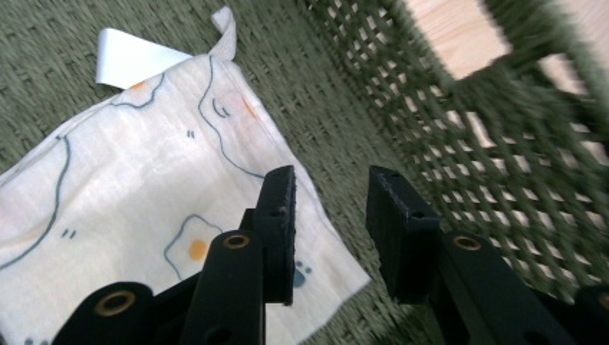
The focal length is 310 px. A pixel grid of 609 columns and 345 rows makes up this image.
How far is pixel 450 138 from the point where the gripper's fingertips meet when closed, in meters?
0.072

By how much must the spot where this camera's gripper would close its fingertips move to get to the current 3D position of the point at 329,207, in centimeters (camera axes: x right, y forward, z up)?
(0.5, 6.7, -1.3)

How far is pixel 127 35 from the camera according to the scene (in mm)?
165

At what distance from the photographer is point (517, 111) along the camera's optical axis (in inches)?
4.26

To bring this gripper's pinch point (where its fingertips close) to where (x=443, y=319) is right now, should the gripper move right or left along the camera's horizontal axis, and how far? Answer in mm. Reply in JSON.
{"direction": "right", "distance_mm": 20}

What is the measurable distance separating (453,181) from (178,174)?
143 millimetres

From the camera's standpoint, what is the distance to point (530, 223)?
0.134 metres

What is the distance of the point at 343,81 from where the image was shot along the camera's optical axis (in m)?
0.193

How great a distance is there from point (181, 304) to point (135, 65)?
5.66 inches

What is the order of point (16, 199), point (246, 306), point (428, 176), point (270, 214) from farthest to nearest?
point (428, 176), point (16, 199), point (270, 214), point (246, 306)

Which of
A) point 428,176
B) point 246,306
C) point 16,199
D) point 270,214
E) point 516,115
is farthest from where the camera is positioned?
point 428,176

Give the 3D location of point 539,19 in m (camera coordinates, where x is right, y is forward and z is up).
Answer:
(0.066, 0.087, 0.043)

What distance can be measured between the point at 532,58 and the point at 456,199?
0.302 ft

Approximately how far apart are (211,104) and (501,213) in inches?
6.11

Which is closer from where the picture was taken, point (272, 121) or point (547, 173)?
point (547, 173)

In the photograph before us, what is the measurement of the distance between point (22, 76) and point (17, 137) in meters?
0.031

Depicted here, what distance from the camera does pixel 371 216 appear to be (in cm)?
10.4

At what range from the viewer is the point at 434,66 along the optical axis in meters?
0.130

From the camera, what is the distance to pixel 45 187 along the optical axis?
14.6cm

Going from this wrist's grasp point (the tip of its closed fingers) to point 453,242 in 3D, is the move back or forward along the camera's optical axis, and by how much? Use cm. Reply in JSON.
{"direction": "back", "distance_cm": 4.4}

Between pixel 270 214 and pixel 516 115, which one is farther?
pixel 516 115

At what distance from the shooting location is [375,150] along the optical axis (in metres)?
0.192

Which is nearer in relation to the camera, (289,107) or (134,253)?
(134,253)

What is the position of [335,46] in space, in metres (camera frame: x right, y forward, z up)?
(0.018, 0.186, 0.075)

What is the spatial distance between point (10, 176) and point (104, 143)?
0.044 metres

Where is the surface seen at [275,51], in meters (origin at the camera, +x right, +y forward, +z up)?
(-0.018, 0.186, 0.073)

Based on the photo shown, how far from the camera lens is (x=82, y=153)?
0.149m
